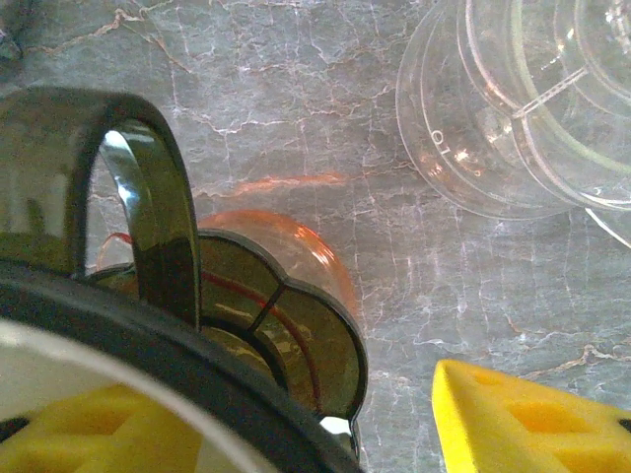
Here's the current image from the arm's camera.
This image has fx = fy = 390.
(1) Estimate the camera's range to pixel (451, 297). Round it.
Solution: The distance between the lens and pixel (451, 297) is 0.20 meters.
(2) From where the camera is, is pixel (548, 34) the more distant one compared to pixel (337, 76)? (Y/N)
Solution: N.
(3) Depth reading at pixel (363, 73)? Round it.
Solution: The distance between the lens and pixel (363, 73) is 0.19 meters.
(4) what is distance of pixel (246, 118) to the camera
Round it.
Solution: In this image, the depth of pixel (246, 118) is roughly 0.19 meters.
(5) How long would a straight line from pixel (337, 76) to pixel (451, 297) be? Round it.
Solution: The straight-line distance between pixel (337, 76) and pixel (451, 297) is 0.12 meters.
